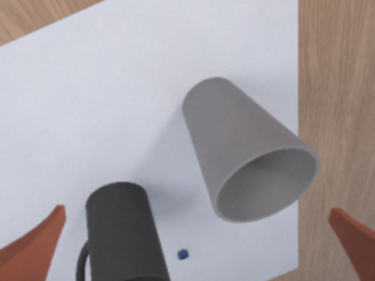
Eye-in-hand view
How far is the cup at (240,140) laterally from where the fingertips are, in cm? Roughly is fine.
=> 4 centimeters right
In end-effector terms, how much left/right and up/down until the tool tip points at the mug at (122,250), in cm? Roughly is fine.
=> 5 centimeters left / 14 centimeters down
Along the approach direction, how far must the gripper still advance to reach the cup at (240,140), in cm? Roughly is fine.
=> roughly 10 centimeters
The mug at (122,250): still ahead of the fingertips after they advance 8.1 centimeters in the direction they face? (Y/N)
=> Y
